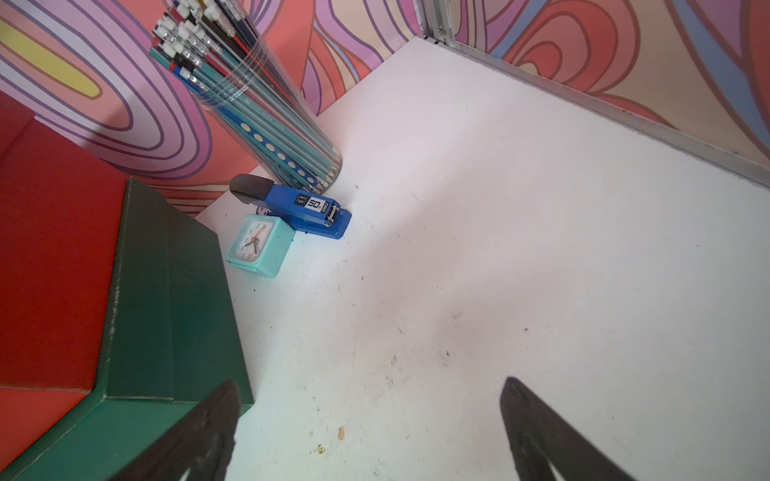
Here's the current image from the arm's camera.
### Would turning the camera right reduce the error in centring the small teal clock seen at (258, 246)?
no

### Scanning the image from right to left, would you reach the small teal clock seen at (258, 246) before or after the gripper?
after

